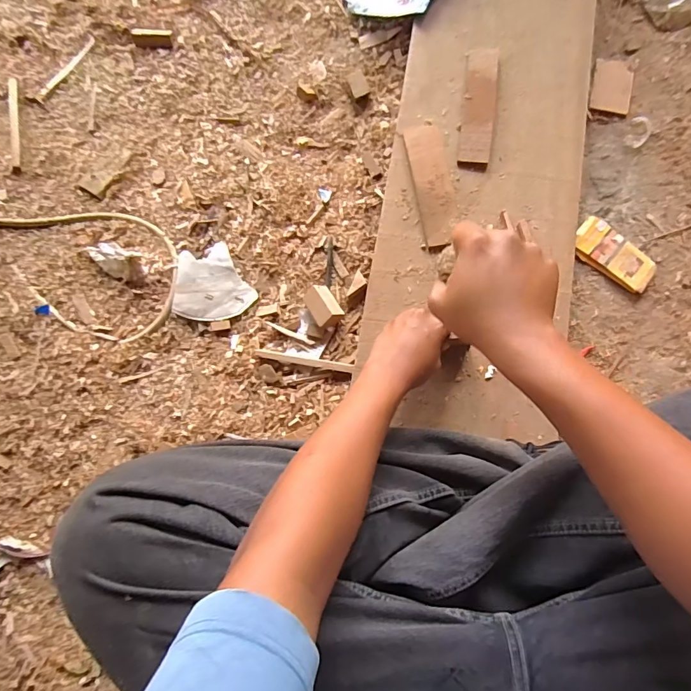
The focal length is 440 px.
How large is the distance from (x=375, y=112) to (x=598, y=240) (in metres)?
0.406

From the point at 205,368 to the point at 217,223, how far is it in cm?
22.3

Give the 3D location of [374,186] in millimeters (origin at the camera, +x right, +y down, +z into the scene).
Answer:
(49, -244, 676)

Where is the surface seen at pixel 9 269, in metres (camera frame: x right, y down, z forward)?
(-0.511, -0.117, 0.727)

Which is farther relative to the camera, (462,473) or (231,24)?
(231,24)

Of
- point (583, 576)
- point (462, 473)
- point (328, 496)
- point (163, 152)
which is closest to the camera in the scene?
point (328, 496)

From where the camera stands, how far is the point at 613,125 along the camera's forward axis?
668mm

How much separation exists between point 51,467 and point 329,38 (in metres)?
0.803

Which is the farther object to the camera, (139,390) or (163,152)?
(163,152)

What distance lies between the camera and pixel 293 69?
0.754 metres

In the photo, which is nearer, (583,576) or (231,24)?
(583,576)

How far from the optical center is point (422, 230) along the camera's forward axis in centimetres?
60.6

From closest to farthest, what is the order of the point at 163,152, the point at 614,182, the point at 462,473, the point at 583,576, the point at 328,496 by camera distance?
the point at 328,496, the point at 583,576, the point at 462,473, the point at 614,182, the point at 163,152

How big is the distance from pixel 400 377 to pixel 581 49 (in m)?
0.599

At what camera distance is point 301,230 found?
0.691 m

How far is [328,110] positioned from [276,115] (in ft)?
0.285

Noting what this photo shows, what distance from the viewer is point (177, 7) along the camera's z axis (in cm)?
79.0

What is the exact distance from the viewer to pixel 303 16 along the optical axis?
772 millimetres

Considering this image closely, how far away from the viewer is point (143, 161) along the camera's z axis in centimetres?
73.7

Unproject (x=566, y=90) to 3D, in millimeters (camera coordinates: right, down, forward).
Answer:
(334, -381, 632)

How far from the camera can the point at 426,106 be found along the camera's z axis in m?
0.649

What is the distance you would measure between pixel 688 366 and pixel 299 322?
22.14 inches

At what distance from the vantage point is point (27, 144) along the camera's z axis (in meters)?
0.758
